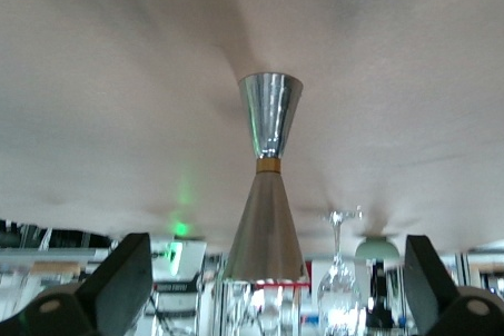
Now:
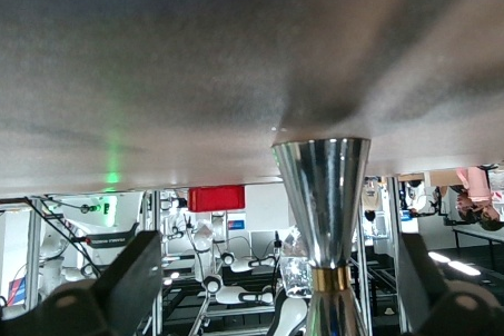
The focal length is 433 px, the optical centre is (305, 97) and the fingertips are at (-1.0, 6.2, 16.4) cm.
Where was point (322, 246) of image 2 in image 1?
[260, 143]
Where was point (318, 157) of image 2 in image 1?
[258, 79]
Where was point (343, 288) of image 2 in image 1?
[273, 171]
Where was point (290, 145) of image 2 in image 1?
[248, 78]
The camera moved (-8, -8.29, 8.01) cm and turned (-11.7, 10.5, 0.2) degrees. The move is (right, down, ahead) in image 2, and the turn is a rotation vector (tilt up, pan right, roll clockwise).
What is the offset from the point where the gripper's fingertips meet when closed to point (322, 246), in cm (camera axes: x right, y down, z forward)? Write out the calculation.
In image 1: (260, 143)
Lens distortion: small
Without the rotation = (260, 143) rotated by (11.7, -10.5, -0.2) degrees = (177, 54)
Shift in y = 54 - 246 = -192 px
Pixels from centre = 54 - 97 = -43 px
Depth = (focal length × move down - pixels from centre × move ahead) / shift = (433 × (-8.29) - (-43) × 8.01) / (-192) = (-3589.57 - (-344.43)) / (-192) = -3245.14 / (-192) = 16.9 cm
Right of the camera = (x - centre x) × depth / focal length = (322 - 305) × 16.9 / 433 = 0.7 cm
Down from the camera = (y - centre y) × depth / focal length = (246 - 97) × 16.9 / 433 = 5.8 cm
From the fingertips = (right, down, depth) - fingertips = (0.7, 5.8, 16.9) - (-1.0, 6.2, 16.4) = (1.7, -0.4, 0.5) cm
Would closing now pinch that exact spot? maybe
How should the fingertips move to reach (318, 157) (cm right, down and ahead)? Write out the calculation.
In image 1: (258, 79)
Lens distortion: small
Without the rotation = (258, 79) rotated by (11.7, -10.5, -0.2) degrees = (172, -14)
Shift in y = -14 - 157 = -171 px
Pixels from centre = -14 - 97 = -111 px
Depth = (focal length × move down - pixels from centre × move ahead) / shift = (433 × (-8.29) - (-111) × 8.01) / (-171) = (-3589.57 - (-889.11)) / (-171) = -2700.46 / (-171) = 15.8 cm
Right of the camera = (x - centre x) × depth / focal length = (318 - 305) × 15.8 / 433 = 0.5 cm
Down from the camera = (y - centre y) × depth / focal length = (157 - 97) × 15.8 / 433 = 2.2 cm
From the fingertips = (right, down, depth) - fingertips = (0.5, 2.2, 15.8) - (-1.0, 6.2, 16.4) = (1.5, -4.0, -0.6) cm
Would closing now pinch that exact spot? no
